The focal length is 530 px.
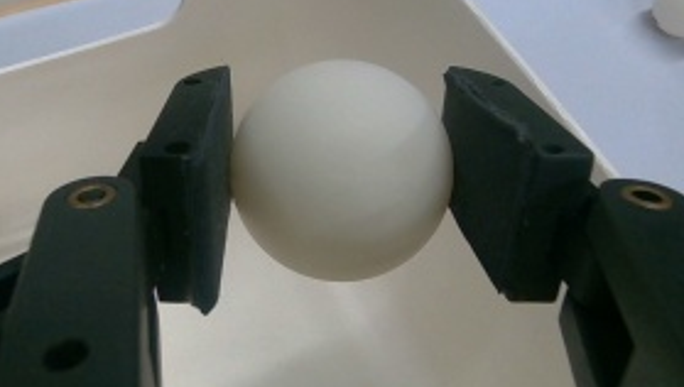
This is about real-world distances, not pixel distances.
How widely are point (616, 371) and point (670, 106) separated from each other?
0.950 ft

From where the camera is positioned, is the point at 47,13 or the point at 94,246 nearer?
the point at 94,246

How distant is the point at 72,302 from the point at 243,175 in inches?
1.94

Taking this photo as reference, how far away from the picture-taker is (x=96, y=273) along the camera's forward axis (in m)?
0.062

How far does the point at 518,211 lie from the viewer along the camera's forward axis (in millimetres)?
86

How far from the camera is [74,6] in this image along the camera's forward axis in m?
0.279

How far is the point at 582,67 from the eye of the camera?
316 mm

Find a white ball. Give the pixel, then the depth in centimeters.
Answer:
(342, 167), 9.9 centimeters

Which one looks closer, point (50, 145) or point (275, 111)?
point (275, 111)

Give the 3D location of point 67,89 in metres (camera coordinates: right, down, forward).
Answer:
(-0.097, -0.037, 0.178)

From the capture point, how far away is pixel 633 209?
77 mm

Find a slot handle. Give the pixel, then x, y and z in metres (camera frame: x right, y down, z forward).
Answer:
(47, 25), at (-0.160, -0.091, 0.273)

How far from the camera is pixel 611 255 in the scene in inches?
2.88

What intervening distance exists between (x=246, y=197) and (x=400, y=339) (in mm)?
149

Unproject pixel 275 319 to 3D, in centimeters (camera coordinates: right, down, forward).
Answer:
(-2.9, 5.4, 23.3)

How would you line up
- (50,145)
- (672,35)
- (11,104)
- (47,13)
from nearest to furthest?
(11,104), (50,145), (47,13), (672,35)

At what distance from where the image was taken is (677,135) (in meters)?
0.303

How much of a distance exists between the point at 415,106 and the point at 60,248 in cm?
6.9

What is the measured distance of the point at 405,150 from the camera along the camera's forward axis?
102mm
